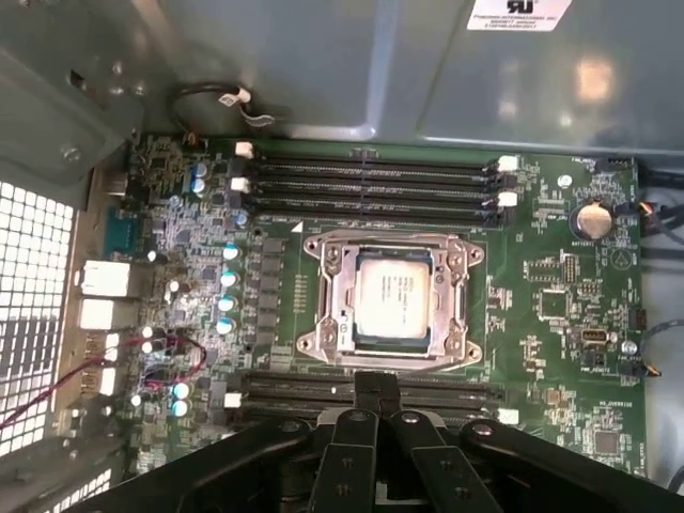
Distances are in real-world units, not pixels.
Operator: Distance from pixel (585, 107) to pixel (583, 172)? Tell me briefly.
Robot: Approximately 6.0 centimetres.
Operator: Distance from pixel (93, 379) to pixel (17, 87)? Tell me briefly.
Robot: Approximately 14.6 centimetres.
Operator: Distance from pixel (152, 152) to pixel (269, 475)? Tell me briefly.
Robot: Approximately 21.0 centimetres.
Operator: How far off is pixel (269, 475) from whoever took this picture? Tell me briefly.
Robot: Looks like 10.0 centimetres.
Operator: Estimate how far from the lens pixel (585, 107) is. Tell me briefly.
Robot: Close to 19.7 centimetres.
